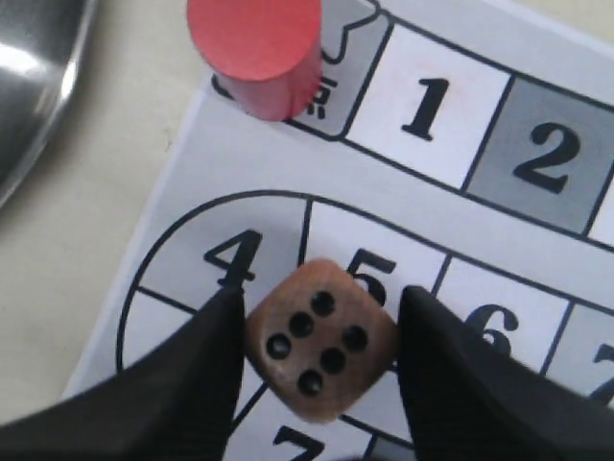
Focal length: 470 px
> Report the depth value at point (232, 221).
174 mm.
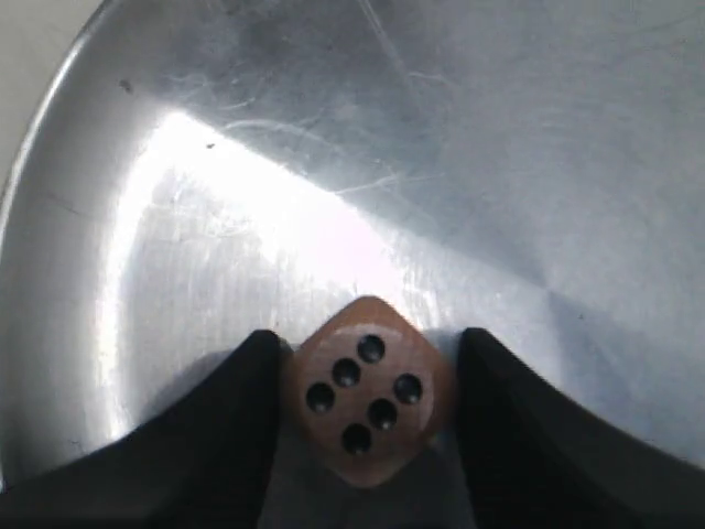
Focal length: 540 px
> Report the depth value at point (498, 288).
120 mm.
